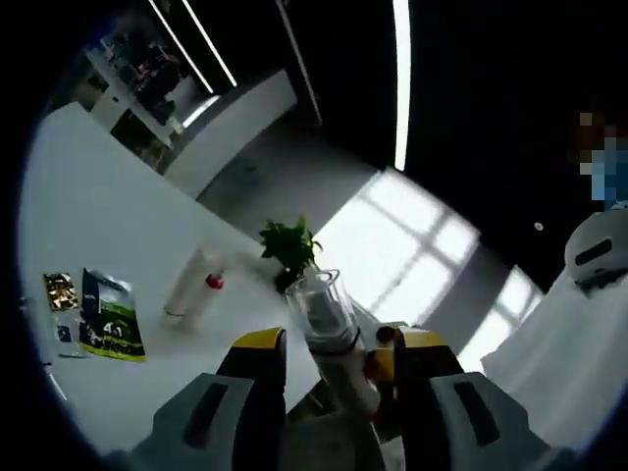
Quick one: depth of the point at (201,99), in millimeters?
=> Estimated at 3856 millimeters.
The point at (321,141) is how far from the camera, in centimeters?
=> Roughly 308.0 centimeters.
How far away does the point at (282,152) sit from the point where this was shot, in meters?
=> About 3.144 meters.
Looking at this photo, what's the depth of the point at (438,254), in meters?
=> 2.304 meters from the camera.
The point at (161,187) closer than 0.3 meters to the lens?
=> no
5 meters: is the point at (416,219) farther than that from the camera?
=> no
